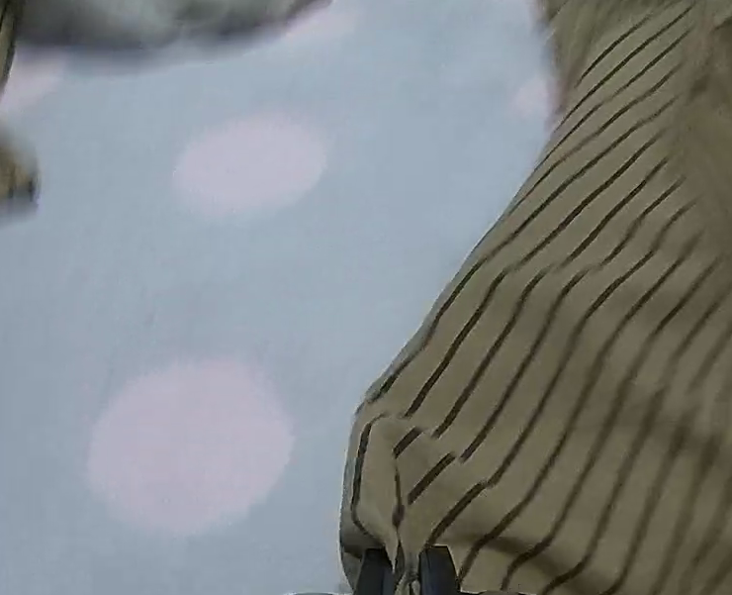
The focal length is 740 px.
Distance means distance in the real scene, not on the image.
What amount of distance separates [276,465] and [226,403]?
3.1 centimetres

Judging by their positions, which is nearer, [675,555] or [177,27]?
[675,555]

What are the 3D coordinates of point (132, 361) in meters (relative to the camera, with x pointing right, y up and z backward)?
(-0.088, -0.022, -0.269)

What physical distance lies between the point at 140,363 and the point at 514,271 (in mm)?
141

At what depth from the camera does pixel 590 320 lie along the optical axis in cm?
25.0

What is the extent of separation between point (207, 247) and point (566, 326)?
0.152 metres

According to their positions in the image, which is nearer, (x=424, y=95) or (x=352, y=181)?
(x=352, y=181)

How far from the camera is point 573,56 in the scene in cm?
42.1

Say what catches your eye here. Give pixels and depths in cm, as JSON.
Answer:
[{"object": "striped garment", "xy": [704, 282], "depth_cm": 28.6}]

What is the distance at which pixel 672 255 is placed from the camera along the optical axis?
0.287m

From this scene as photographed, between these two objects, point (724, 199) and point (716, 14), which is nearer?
point (724, 199)

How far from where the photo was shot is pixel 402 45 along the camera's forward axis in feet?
1.433

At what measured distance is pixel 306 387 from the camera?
10.46 inches

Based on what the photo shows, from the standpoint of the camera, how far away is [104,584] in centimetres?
21.2

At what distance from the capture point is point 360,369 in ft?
0.894

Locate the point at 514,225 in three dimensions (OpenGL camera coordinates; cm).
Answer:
(5.7, 2.8, -28.0)

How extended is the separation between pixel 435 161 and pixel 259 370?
14.7 cm

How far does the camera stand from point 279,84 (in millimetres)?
395
